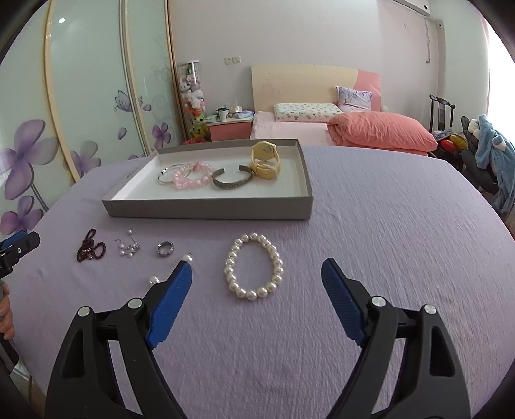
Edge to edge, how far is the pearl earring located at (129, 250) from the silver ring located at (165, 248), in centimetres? 3
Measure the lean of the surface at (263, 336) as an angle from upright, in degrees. 90
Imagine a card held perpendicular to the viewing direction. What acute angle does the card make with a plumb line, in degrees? 39
